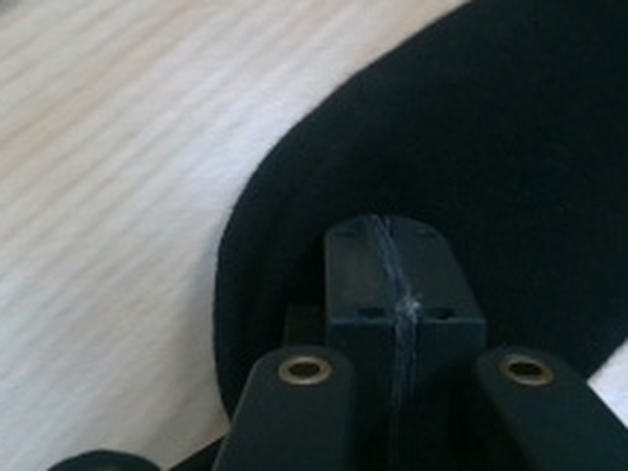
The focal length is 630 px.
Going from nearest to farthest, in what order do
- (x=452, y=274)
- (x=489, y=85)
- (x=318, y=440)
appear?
(x=318, y=440) → (x=452, y=274) → (x=489, y=85)

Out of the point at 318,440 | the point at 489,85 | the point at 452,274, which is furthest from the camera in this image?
the point at 489,85

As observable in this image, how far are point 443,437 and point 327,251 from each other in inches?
1.20

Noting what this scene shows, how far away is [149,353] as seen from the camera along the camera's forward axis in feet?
0.35

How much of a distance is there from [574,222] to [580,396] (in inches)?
1.99

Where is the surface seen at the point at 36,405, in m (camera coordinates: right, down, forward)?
(-0.044, 0.027, 0.100)

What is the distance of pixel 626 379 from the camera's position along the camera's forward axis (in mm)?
111

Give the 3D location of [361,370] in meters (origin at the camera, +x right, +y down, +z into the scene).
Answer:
(0.006, 0.017, 0.077)

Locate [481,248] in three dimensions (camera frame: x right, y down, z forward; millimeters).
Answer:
(28, 2, 104)

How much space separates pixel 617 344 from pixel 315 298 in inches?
2.15

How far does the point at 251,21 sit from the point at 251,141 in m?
0.03

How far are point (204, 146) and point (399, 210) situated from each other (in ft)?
0.14

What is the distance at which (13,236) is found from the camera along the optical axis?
0.11m

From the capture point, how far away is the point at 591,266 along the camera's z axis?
4.14 inches

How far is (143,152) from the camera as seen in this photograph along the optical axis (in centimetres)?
12.5

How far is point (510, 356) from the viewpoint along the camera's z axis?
0.07 meters

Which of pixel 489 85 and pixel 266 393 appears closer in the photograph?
pixel 266 393

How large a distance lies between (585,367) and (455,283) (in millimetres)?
34

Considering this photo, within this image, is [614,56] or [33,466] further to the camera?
[614,56]

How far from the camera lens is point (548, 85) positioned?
5.09 inches

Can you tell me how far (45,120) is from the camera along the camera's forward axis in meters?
0.13

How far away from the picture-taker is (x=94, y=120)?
127 mm
